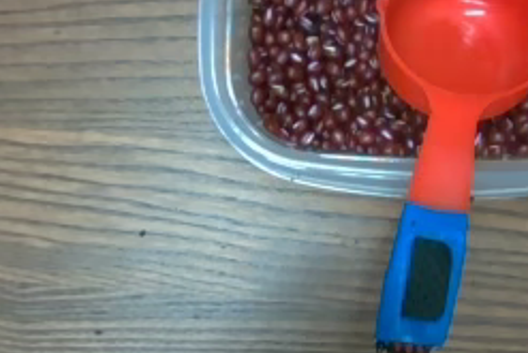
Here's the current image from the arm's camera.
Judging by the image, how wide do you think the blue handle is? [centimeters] 2.3 cm
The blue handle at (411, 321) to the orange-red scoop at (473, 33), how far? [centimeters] 12.4 cm
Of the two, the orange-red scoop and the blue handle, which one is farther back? the orange-red scoop
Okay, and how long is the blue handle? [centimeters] 4.4 cm
